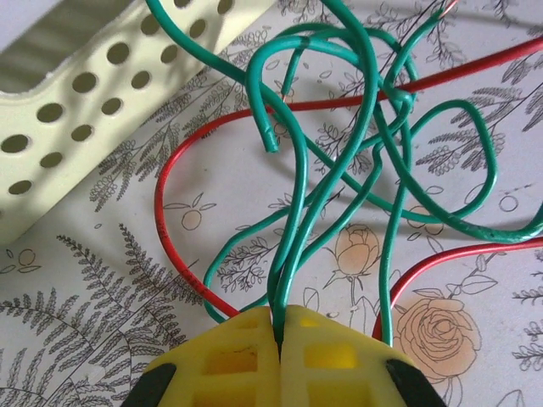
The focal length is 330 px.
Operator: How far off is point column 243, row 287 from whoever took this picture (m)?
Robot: 0.124 m
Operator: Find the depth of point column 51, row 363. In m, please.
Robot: 0.127 m
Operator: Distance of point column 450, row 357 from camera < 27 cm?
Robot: Yes
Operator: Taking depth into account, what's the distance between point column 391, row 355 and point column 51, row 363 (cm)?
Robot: 13.0 cm
